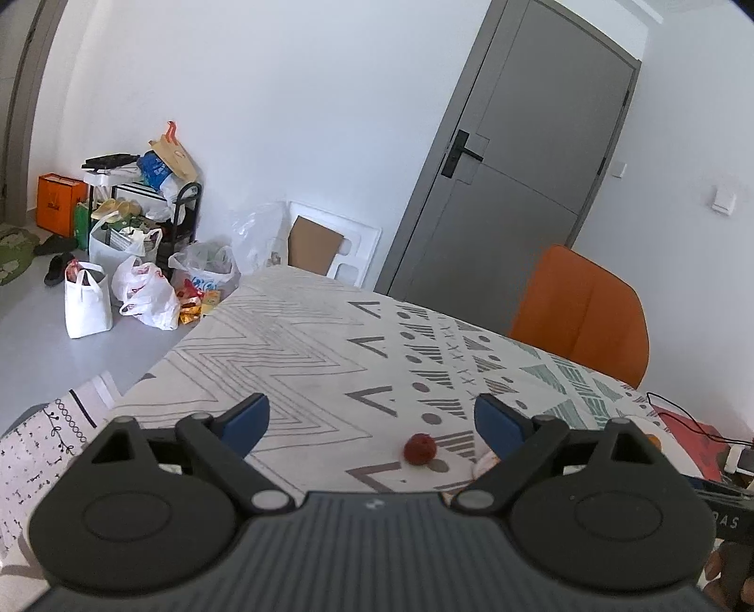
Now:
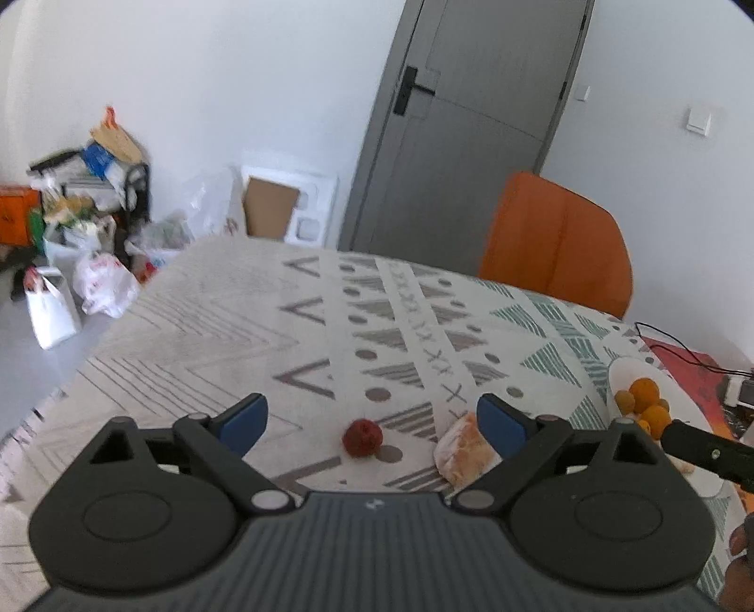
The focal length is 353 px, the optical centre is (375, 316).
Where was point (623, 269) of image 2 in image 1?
[641, 342]
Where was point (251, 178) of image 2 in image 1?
[299, 217]
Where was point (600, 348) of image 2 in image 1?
[612, 409]
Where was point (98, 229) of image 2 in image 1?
[144, 236]
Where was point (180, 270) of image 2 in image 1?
[257, 291]
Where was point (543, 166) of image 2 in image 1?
[576, 240]
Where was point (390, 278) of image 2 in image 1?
[439, 329]
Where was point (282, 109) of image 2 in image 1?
[338, 156]
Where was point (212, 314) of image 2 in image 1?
[291, 334]
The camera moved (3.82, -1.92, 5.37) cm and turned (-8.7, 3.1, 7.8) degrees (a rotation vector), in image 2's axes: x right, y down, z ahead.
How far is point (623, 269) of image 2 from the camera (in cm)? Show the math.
Match in image 1: (641, 342)
Lens distortion: too large to triangulate
Depth by eye ≈ 72.1 cm
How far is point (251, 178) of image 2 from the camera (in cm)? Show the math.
Match in image 1: (299, 217)
Lens distortion: too large to triangulate
Depth by eye ≈ 141.3 cm
